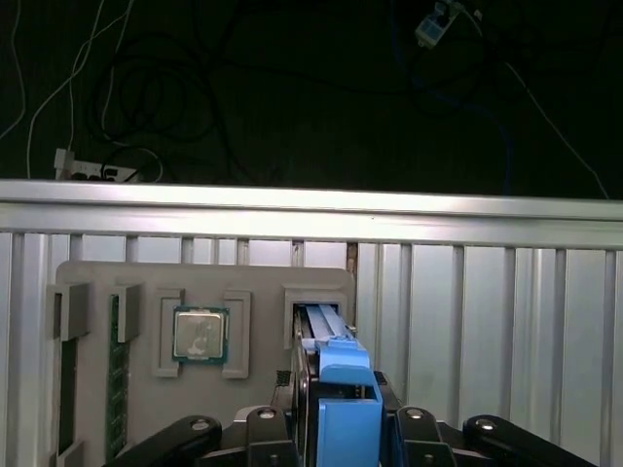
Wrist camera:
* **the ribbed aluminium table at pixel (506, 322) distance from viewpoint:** 28.6 cm
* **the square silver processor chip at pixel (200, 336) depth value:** 25.6 cm
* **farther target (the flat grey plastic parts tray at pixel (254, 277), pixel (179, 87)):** Pixel (179, 87)
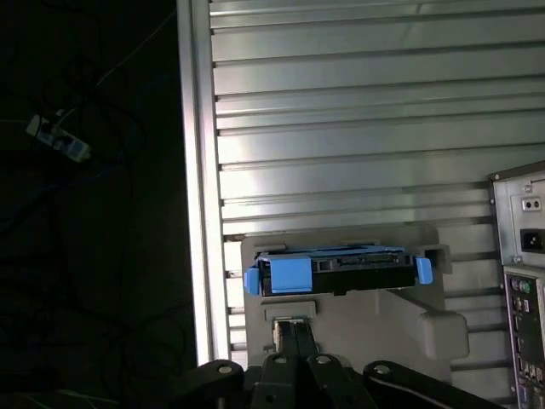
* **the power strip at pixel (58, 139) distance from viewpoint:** 115.8 cm
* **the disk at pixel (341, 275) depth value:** 21.7 cm
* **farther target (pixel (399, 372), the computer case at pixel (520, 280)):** The computer case at pixel (520, 280)
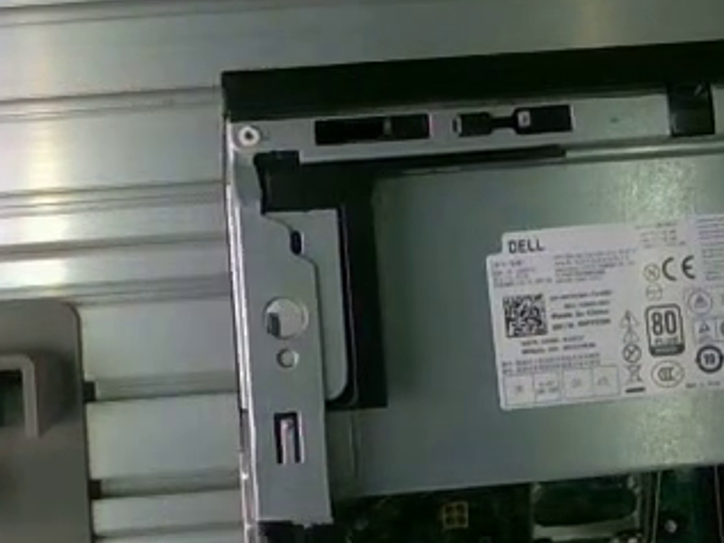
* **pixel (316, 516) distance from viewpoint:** 20.6 cm
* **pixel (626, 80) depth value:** 21.9 cm
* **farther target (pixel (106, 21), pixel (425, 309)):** Pixel (106, 21)
